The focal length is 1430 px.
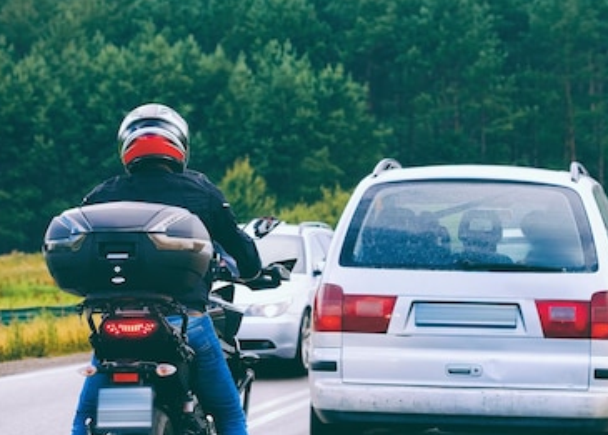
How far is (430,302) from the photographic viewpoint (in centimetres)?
853

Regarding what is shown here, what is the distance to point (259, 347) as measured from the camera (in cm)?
1614

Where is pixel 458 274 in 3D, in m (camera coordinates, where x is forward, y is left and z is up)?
(8.53, -0.93, -0.34)

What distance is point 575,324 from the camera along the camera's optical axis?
8.35 m

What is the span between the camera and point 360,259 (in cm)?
879

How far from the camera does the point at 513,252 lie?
8648mm

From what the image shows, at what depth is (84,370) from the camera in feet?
19.5

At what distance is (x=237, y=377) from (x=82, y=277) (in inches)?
55.6

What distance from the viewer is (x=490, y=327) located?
8.42 metres

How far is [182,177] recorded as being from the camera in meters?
6.29

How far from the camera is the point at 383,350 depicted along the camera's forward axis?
8.58 meters

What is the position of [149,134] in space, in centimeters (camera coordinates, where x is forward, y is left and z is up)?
(632, 68, 36)

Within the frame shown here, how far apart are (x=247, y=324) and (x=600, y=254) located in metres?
8.04

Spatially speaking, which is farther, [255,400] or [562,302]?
[255,400]

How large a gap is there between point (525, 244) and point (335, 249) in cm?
117

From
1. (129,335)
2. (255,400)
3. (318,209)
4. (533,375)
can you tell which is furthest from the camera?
(318,209)

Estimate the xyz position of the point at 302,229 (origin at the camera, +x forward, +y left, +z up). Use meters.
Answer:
(18.07, 0.02, -0.15)

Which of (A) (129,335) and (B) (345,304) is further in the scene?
(B) (345,304)

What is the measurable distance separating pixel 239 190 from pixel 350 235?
48.3m

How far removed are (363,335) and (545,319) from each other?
1097mm

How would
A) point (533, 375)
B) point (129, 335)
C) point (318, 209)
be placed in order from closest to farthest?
point (129, 335) < point (533, 375) < point (318, 209)

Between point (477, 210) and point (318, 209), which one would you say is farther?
point (318, 209)

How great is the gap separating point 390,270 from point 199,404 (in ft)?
8.20
